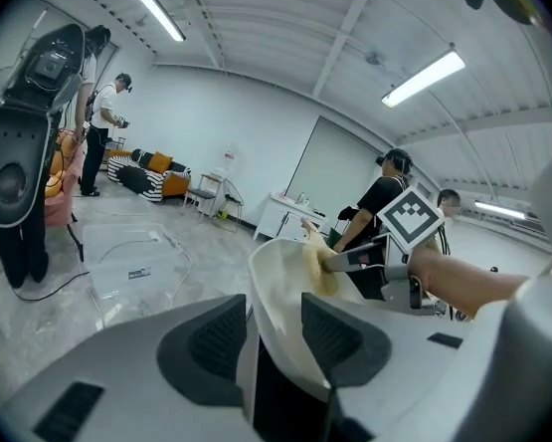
Between the surface at (285, 220) and the pan at (280, 273), the object deeper in the scene is the surface at (285, 220).
From where the picture was taken, the surface at (151, 126) is about 7.6 feet away.
The camera is separated from the surface at (359, 104) by 6.6 feet.
The surface at (364, 150) sits 8.7 feet from the camera.
Relative to the camera, the surface at (248, 194) sits at a depth of 8.9 feet.
The z-distance from the camera to the surface at (276, 97) is 7.7 feet.
Along the camera's viewing axis, the surface at (365, 158) is 8.8 feet out.
A straight line from the surface at (364, 150) to the pan at (280, 273) would be 11.0 feet long.
